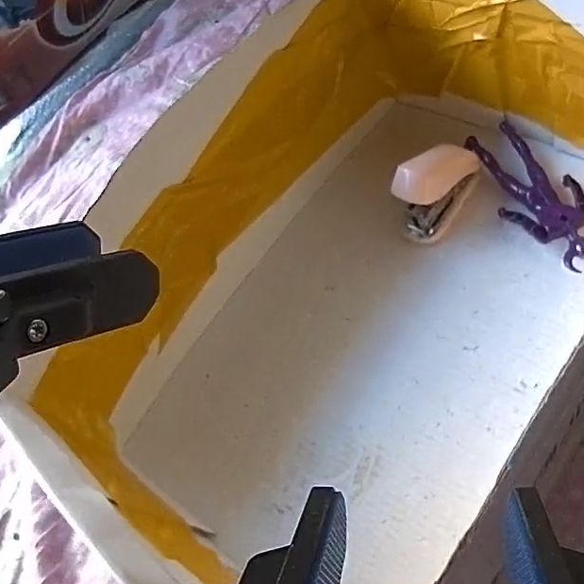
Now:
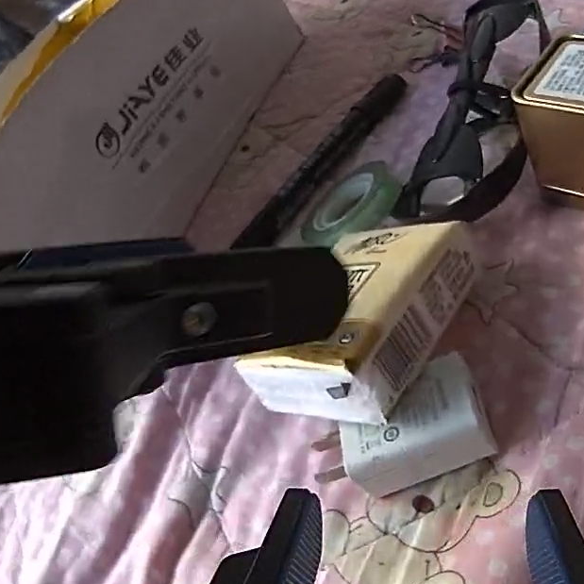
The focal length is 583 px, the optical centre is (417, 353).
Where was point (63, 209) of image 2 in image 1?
[472, 579]
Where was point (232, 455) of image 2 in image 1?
out of view
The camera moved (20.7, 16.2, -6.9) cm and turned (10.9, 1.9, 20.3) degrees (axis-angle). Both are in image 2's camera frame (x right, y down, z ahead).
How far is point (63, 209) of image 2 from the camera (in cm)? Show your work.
In image 1: (472, 579)
Lens distortion: too large to triangulate
Depth ≈ 23.0 cm
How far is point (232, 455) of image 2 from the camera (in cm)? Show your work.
In image 1: out of view, so can't triangulate
Depth ≈ 21.0 cm
